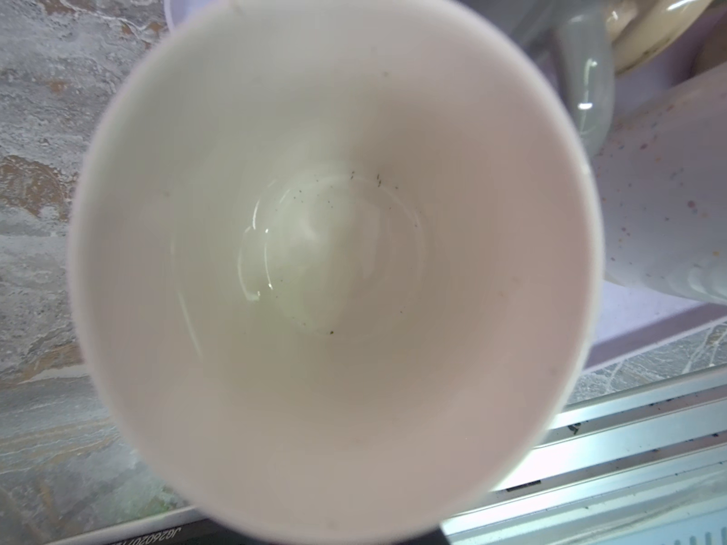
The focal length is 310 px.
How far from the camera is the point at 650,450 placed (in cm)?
21.0

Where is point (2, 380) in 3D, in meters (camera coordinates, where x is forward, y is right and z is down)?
(0.176, -0.210, 0.059)

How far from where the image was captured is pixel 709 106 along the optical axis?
4.02 inches

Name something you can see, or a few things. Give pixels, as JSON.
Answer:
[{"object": "lavender cup", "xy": [332, 264]}]

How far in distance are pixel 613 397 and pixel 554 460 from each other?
0.06 m

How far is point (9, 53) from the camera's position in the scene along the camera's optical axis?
0.16 metres

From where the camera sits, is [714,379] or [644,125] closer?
[644,125]

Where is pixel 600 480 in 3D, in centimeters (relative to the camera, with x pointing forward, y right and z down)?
(20.8, 15.8, 13.0)

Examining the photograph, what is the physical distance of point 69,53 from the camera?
16.2 cm

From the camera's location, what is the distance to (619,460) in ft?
0.69

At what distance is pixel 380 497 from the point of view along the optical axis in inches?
2.55

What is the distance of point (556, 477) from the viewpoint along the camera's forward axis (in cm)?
20.7

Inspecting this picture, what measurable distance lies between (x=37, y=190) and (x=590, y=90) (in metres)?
0.26

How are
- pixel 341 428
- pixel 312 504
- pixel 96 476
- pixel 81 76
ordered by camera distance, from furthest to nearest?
pixel 96 476 > pixel 81 76 > pixel 341 428 > pixel 312 504

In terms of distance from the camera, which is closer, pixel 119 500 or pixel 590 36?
pixel 590 36

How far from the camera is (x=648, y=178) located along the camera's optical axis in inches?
4.61

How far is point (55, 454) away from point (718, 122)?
0.34m

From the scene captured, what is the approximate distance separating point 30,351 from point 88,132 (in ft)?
0.40
